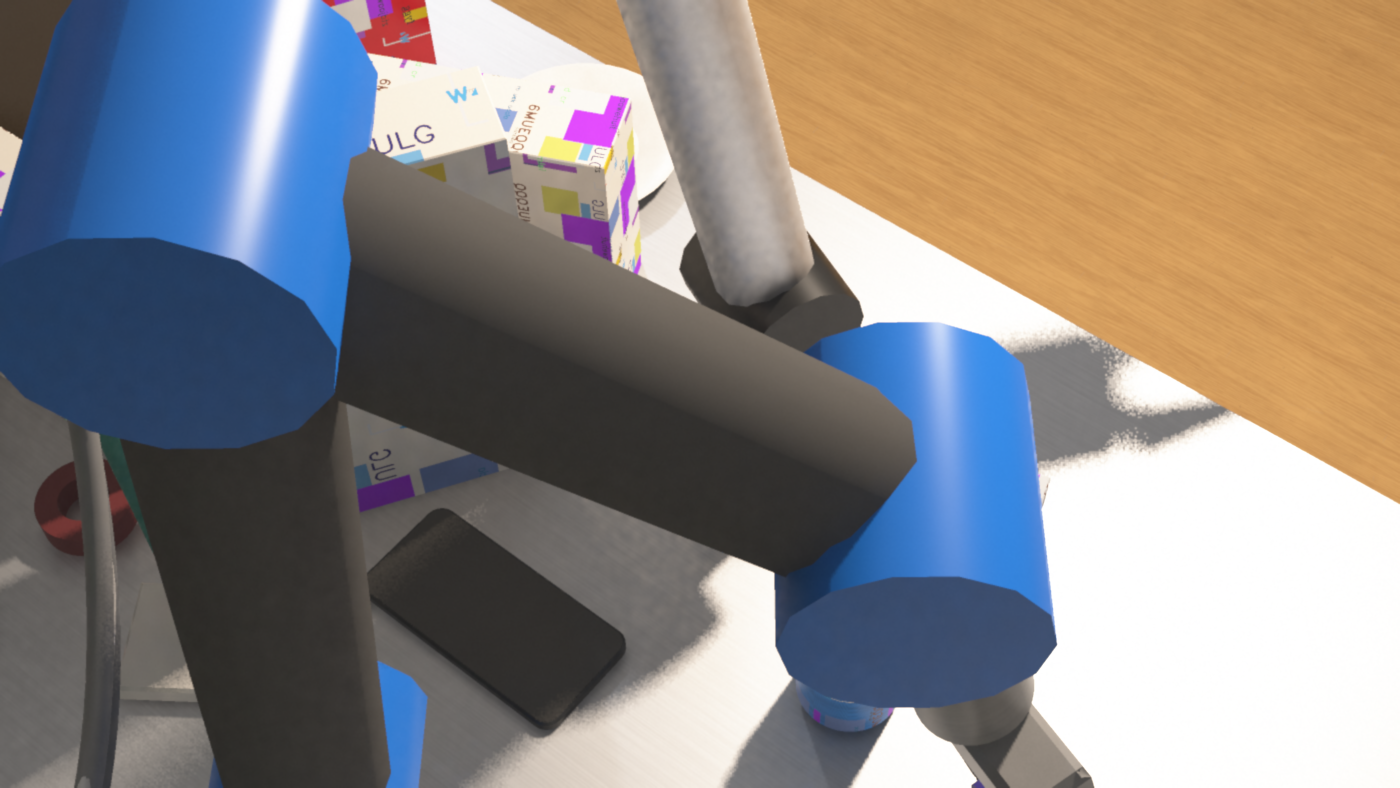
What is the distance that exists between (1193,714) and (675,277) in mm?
445

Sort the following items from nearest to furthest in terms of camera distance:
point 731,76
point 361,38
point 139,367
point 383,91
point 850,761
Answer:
point 139,367, point 731,76, point 383,91, point 850,761, point 361,38

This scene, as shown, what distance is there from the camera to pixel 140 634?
44.21 inches

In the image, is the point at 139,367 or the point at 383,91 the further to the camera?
the point at 383,91

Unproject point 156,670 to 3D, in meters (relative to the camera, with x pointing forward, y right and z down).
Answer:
(1.109, -0.316, 0.161)

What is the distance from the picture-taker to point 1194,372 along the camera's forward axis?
6.552 ft

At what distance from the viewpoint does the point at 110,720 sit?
0.940 meters

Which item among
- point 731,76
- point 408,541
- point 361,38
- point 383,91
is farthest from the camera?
point 361,38

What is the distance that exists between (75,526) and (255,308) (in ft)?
2.307

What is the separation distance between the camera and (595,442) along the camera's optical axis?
60.4 cm

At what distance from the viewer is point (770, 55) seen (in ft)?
7.484

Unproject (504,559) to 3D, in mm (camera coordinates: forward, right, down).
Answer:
(1156, -119, 100)

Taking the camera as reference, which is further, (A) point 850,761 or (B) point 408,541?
(B) point 408,541

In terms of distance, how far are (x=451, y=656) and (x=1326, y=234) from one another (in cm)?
133.4

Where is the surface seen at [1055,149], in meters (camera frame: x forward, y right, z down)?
(2.184, 0.407, -0.280)

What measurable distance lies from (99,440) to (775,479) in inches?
16.52

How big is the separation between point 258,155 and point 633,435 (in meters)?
0.152

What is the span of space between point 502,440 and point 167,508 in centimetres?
12.7

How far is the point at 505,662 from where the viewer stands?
111.5 centimetres

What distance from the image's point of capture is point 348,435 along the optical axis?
663 mm

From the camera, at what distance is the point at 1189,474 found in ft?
3.912

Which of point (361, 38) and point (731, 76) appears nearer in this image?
point (731, 76)

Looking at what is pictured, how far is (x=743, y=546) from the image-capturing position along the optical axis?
2.142ft
